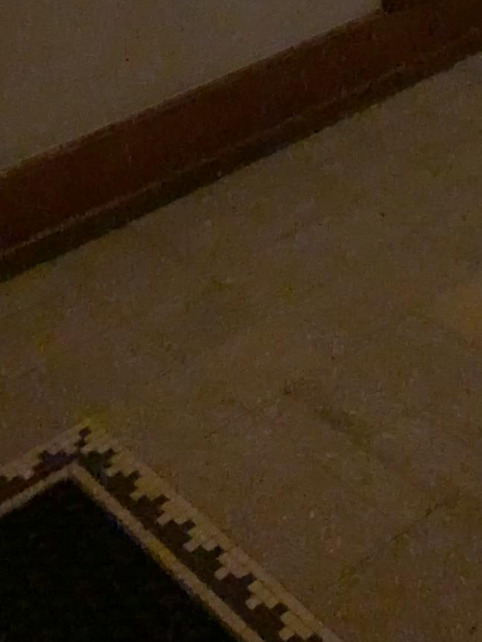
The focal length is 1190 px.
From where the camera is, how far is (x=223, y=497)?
1950mm

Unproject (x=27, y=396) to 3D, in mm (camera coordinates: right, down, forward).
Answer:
(-387, 137, 2233)

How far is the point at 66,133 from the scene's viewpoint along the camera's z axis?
2553 mm

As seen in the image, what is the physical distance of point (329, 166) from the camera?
9.08ft

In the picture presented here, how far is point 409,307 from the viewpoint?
229 cm

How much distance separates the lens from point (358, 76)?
2.95 metres

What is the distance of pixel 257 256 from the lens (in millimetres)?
2507

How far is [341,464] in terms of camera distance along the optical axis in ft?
6.45

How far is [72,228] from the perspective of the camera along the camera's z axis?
2.63 metres

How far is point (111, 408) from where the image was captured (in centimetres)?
217
